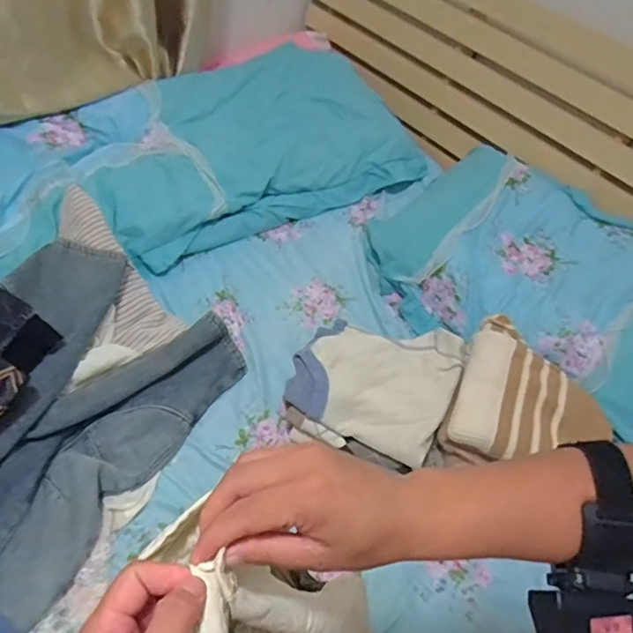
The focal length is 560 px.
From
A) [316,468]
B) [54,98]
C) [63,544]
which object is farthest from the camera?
[54,98]

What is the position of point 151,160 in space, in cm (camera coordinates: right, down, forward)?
(-34.4, -32.5, 116.9)

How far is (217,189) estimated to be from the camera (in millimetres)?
1169

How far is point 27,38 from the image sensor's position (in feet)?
3.56

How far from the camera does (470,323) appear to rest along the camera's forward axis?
3.442ft

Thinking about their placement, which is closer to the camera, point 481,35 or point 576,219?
point 576,219

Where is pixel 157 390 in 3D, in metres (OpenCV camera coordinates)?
(-0.267, 0.123, 0.942)

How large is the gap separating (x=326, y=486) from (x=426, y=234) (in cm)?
93.3

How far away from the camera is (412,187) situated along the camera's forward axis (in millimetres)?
1291

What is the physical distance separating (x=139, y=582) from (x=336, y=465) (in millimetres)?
116

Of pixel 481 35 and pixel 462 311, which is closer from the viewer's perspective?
pixel 462 311

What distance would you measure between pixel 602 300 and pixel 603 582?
795 millimetres

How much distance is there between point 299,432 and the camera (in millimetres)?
918

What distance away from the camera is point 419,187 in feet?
4.24

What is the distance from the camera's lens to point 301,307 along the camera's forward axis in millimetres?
1113

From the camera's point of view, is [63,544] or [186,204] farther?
[186,204]

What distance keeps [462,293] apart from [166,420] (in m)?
0.57

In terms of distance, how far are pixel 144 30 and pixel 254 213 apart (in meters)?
0.47

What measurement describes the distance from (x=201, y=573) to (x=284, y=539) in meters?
0.05

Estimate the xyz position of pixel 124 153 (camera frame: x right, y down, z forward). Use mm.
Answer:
(-398, -338, 1168)

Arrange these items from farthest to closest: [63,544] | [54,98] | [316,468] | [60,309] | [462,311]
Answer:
[54,98] > [462,311] > [60,309] > [63,544] > [316,468]

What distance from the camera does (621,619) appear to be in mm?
312

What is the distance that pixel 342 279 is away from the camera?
45.47 inches
